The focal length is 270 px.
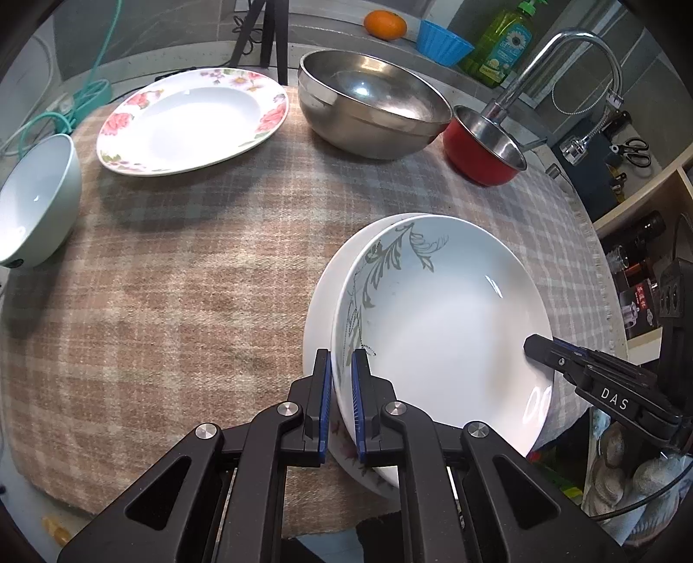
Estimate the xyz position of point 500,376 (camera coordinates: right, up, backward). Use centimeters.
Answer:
(12.4, -6.9, -17.5)

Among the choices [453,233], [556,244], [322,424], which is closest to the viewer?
[322,424]

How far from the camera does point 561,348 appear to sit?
14.0 centimetres

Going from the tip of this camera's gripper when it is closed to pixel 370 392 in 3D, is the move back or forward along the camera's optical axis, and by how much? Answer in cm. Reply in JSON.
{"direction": "back", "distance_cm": 4.1}

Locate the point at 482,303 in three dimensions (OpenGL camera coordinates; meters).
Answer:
(0.110, -0.013, -0.189)

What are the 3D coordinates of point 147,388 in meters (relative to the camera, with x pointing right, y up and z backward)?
(-0.117, -0.060, -0.120)

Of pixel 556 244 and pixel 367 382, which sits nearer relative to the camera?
pixel 367 382

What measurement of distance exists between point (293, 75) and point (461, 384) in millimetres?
468

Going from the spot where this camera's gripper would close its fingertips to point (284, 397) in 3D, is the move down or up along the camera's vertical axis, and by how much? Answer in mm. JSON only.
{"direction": "down", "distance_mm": 29}

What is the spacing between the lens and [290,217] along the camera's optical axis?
0.188 m

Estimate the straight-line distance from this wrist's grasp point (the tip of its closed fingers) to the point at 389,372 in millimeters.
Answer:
39

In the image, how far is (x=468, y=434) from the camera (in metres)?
0.064

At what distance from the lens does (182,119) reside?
187 millimetres

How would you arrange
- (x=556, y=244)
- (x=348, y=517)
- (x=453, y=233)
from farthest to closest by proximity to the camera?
1. (x=556, y=244)
2. (x=453, y=233)
3. (x=348, y=517)

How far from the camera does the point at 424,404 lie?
0.155m

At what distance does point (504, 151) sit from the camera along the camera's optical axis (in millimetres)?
270

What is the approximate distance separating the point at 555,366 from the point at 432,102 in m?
0.265

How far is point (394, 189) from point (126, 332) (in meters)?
0.238

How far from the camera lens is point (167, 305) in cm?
14.2

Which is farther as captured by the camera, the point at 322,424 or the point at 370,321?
the point at 370,321

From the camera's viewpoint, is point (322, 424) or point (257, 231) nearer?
point (322, 424)

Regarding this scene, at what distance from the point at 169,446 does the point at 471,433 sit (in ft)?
0.515

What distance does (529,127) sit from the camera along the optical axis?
0.452 metres

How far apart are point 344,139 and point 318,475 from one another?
0.780 feet

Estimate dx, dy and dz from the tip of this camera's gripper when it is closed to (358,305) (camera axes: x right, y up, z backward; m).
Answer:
(0.009, 0.025, -0.018)

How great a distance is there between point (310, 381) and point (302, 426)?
0.022 m

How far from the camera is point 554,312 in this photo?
25.1cm
